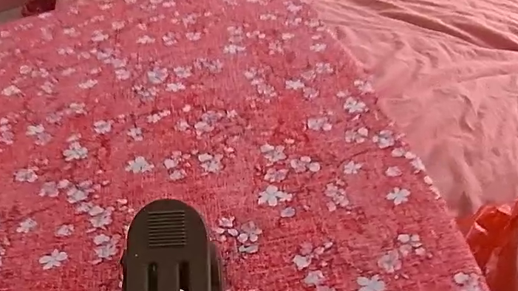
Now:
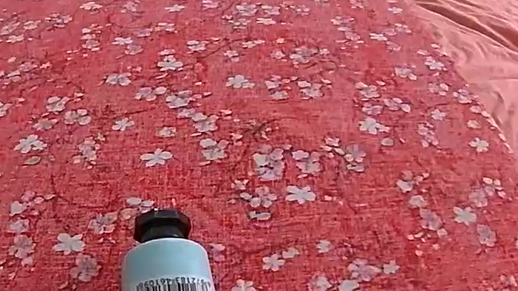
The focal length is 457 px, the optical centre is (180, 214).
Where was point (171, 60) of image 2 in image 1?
[76, 147]
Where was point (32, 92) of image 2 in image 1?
out of view
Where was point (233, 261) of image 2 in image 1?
out of view
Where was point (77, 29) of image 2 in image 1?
out of view
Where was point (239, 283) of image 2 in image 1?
out of view
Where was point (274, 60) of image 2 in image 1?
[178, 132]
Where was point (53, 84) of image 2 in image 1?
out of view
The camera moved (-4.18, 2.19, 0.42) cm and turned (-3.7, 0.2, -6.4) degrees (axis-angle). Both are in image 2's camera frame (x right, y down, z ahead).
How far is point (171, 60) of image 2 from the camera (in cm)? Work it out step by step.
Same point in image 1: (76, 147)
Lens distortion: too large to triangulate
Depth ≈ 20.9 cm
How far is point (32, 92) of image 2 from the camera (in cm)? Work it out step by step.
Same point in image 1: out of view, so can't triangulate
Depth ≈ 19.9 cm
